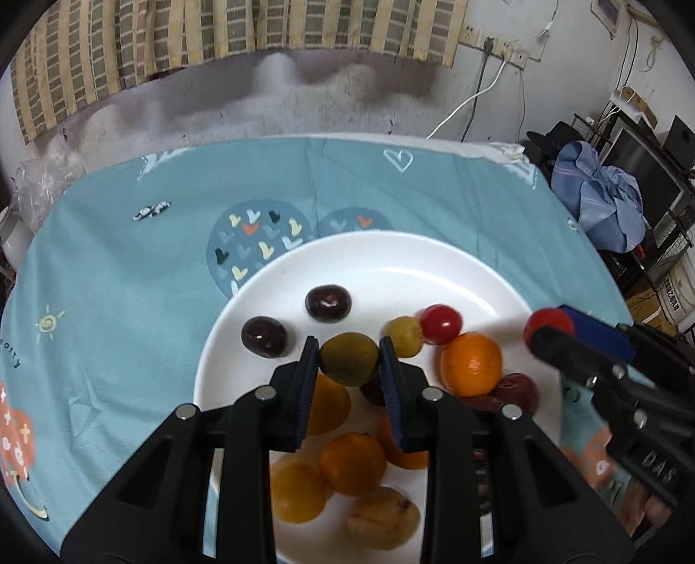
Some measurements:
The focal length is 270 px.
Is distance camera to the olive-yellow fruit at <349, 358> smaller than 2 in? no
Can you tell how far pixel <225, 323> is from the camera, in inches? Pixel <225, 323> sits about 6.1 in away.
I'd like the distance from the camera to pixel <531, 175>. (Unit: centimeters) About 34.7 cm.
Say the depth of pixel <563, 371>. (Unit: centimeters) Depth: 8.4 cm.
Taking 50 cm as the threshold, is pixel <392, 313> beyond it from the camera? no
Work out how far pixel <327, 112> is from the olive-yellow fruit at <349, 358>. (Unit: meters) My estimate is 0.839 m.
